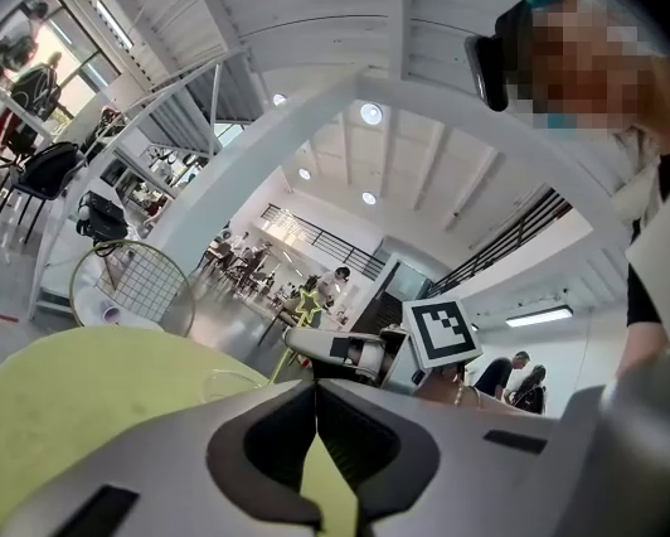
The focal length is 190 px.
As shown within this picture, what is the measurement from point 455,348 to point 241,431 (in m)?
0.164

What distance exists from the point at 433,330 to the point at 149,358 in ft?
1.297

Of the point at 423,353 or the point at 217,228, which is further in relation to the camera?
the point at 217,228

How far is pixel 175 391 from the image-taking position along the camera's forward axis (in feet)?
0.622

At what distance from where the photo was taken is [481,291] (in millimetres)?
2550

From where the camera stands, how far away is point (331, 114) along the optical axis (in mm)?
1242

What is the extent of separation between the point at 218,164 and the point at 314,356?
3.677ft

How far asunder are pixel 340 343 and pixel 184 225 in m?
0.987

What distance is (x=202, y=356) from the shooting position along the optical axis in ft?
1.064

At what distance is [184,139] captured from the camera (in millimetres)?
1109

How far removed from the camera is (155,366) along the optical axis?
200mm

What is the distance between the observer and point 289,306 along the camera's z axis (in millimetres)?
2054

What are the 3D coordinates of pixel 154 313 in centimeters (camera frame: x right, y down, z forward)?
(-98.9, 22.8, 76.2)

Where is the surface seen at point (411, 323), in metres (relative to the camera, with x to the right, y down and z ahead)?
(0.066, 0.046, 0.155)

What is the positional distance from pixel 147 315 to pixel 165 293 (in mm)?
164

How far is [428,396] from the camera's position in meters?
0.144

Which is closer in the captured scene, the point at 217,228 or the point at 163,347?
the point at 163,347

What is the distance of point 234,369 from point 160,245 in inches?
30.56

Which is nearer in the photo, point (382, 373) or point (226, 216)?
point (382, 373)

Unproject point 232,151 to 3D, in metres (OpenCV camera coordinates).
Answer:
(-0.542, -0.656, 0.883)

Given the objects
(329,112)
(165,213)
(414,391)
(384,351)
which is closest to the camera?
(414,391)

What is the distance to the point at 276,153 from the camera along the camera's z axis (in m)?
1.042

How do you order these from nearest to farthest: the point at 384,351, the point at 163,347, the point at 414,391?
the point at 414,391, the point at 384,351, the point at 163,347
